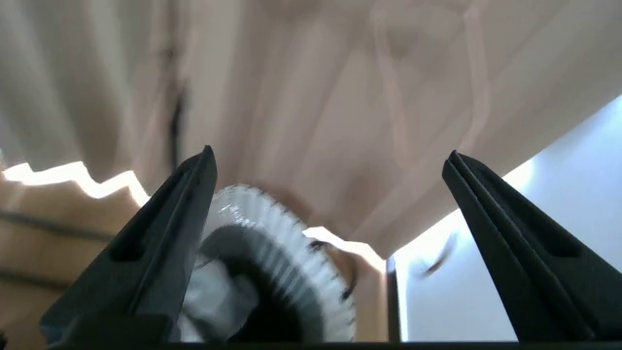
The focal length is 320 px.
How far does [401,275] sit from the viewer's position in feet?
3.784

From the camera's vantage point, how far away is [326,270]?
28.26 inches

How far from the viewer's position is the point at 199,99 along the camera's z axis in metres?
0.767

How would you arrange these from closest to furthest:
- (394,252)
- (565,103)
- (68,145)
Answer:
(565,103) → (68,145) → (394,252)

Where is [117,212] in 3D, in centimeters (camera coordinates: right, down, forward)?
(-61.1, 11.6, 100.5)

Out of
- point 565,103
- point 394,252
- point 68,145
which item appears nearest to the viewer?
point 565,103

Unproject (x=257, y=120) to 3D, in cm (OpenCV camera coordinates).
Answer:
(-13.5, -14.8, 83.5)

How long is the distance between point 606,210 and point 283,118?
0.749 metres

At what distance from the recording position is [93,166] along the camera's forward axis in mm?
1011

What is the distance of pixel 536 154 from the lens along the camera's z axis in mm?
799

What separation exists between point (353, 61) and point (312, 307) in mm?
607

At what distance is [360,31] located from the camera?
0.640 meters

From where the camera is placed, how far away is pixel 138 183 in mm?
1072

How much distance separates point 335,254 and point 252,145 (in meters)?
0.565

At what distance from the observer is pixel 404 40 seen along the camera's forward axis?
25.69 inches

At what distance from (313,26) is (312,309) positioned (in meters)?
0.666

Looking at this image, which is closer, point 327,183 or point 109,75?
point 109,75

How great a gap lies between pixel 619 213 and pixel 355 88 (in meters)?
0.606

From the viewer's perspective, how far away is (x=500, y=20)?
0.612 m

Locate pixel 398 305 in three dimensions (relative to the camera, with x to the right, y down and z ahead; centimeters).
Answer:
(32.0, 45.6, 110.7)

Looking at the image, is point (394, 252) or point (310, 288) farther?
point (394, 252)

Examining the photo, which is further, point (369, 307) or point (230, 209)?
point (369, 307)

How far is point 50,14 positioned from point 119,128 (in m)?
0.331
